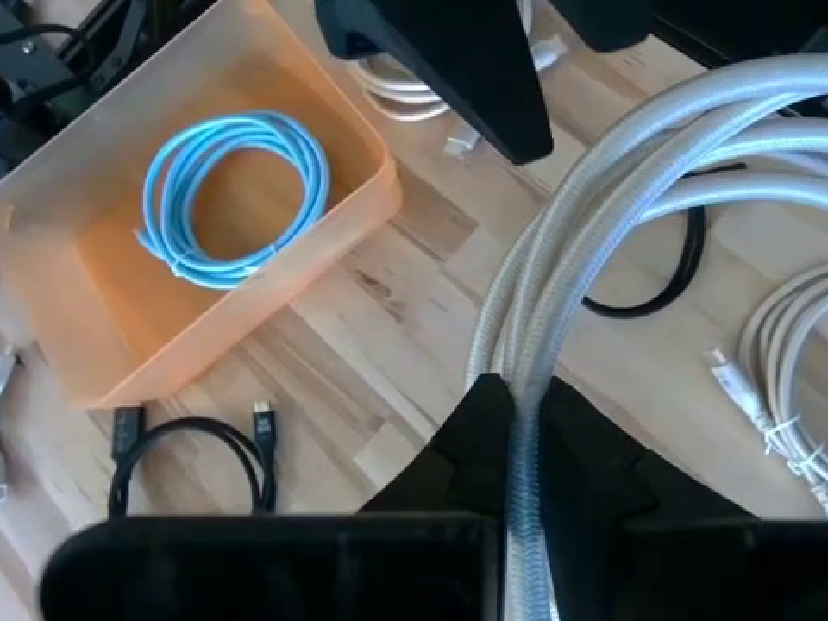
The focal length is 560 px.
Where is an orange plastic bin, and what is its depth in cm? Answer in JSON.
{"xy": [133, 328], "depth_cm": 42.3}
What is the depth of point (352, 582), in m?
0.04
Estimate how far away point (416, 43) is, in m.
0.14
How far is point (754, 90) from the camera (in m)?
0.10
